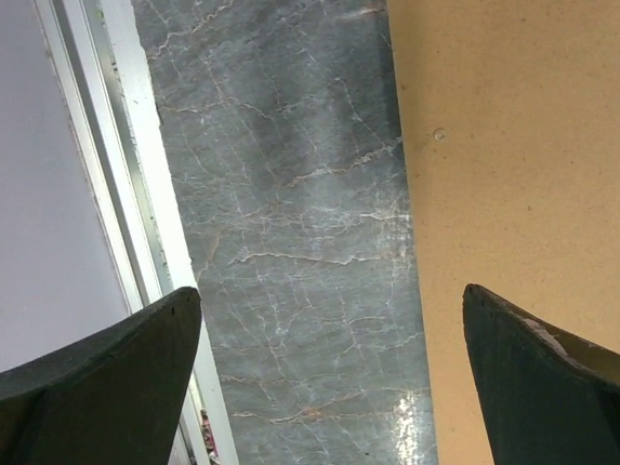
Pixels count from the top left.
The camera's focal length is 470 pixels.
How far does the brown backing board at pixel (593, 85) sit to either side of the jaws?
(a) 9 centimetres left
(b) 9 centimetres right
(b) 9 centimetres right
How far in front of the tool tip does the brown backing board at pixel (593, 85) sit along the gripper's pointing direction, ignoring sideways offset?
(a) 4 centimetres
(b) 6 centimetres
(b) 6 centimetres
